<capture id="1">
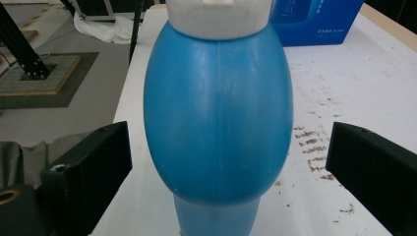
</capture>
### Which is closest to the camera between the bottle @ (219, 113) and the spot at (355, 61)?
The bottle @ (219, 113) is in front.

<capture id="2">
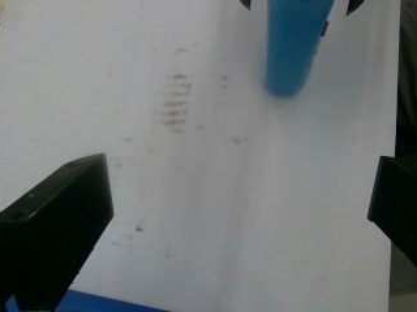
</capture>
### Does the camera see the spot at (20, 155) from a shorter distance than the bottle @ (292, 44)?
no

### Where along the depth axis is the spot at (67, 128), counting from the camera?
Roughly 34.4 cm from the viewpoint.

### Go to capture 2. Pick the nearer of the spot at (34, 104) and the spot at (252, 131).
It's the spot at (252, 131).

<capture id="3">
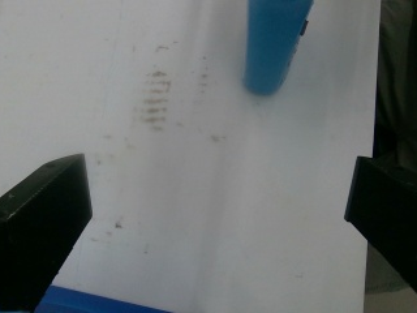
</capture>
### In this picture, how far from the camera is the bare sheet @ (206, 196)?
The bare sheet @ (206, 196) sits about 30.4 cm away.

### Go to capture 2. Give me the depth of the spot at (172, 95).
Maybe 33.0 cm.

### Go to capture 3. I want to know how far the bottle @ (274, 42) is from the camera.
Roughly 21.4 cm.

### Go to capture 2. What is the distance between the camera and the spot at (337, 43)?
The camera is 31.0 cm from the spot at (337, 43).

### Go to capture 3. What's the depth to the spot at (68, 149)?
Approximately 32.5 cm.

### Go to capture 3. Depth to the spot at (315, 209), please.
Roughly 29.5 cm.

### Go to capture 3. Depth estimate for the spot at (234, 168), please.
30.7 cm.

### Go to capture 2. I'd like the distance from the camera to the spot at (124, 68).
Roughly 34.5 cm.

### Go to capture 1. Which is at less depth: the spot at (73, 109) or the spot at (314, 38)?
That would be the spot at (314, 38).

